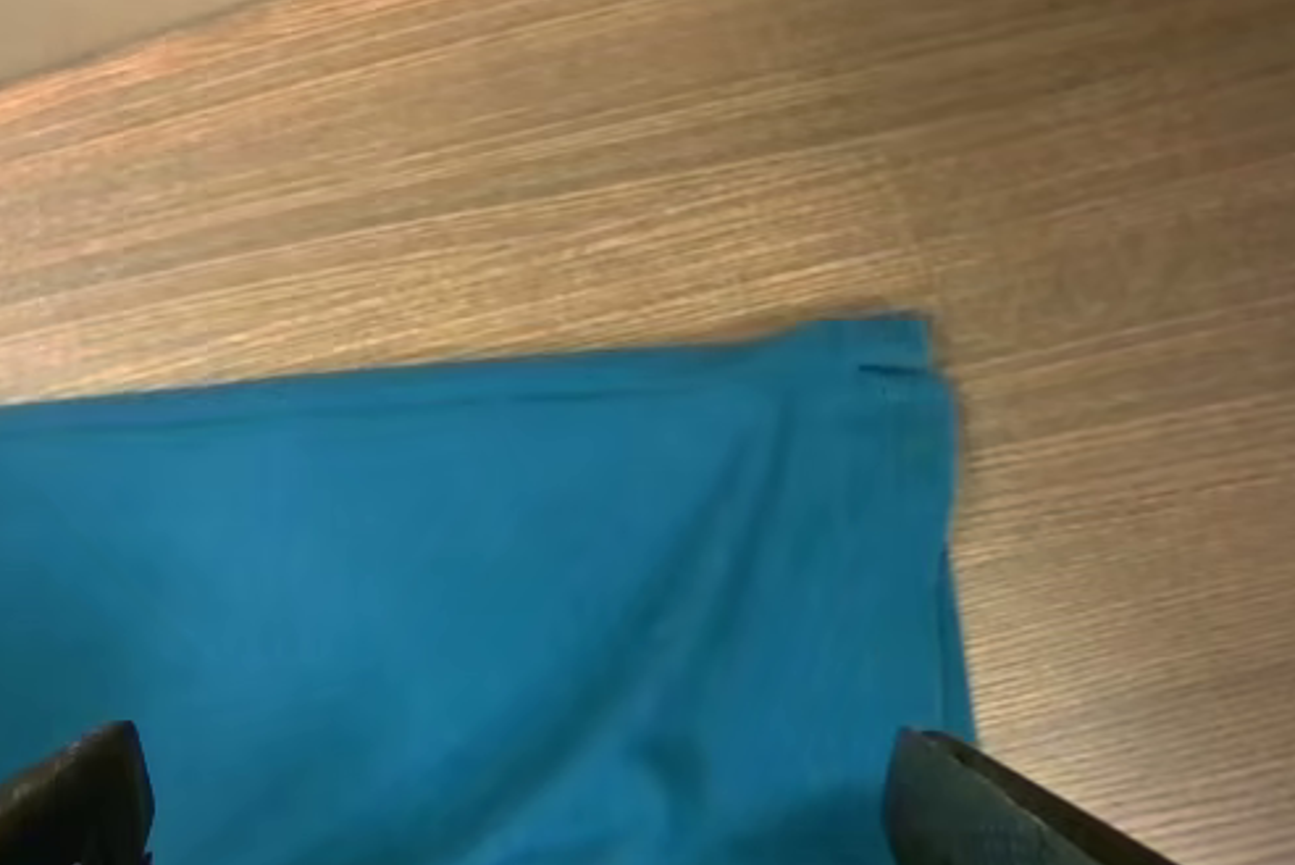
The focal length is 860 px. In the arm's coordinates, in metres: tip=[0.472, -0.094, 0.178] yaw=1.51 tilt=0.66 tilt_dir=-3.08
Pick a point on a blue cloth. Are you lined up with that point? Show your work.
Blue cloth: at (505, 613)
Going straight down, the gripper lands at: (594, 690)
Error right in the picture ≈ -0.030 m
Error up in the picture ≈ 0.024 m
Picture right, in the arm's axes = (cos(yaw), sin(yaw)) = (cos(1.51), sin(1.51)) = (0.061, 0.998)
Picture up, in the arm's axes = (-sin(yaw), cos(yaw)) = (-0.998, 0.061)
Move = error right · picture right + error up · picture up = -0.030 · (0.061, 0.998) + 0.024 · (-0.998, 0.061) = (-0.026, -0.028) m
New position = tip + move = (0.472, -0.094) + (-0.026, -0.028) = (0.446, -0.122) m
Distance to move = √((-0.026)² + (-0.028)²) = 0.038 m
Lined up (within 0.02 m)? 0.038 ≥ 0.02, so no
